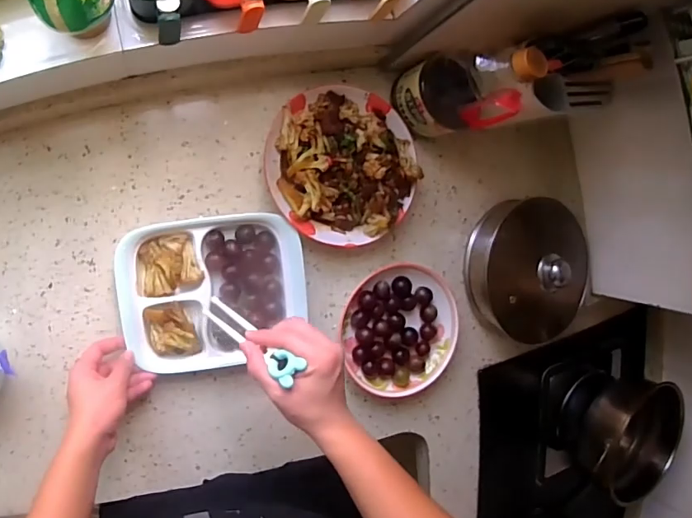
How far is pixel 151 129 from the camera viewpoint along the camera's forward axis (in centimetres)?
58.9

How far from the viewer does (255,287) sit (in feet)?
2.073

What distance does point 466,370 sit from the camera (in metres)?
0.775

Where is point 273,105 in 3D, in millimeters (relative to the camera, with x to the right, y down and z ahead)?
(-88, -202, 646)

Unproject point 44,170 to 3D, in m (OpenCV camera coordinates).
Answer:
(-0.368, -0.117, 0.548)

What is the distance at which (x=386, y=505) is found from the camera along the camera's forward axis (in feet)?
1.509

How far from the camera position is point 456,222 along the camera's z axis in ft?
2.458

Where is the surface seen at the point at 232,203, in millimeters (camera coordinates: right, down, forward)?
(-142, -71, 635)

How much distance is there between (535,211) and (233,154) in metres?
0.443

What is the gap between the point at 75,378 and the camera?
509 millimetres

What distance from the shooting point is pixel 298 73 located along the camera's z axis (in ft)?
2.110

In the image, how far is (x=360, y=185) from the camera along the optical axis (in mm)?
646

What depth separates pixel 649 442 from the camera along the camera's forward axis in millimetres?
802
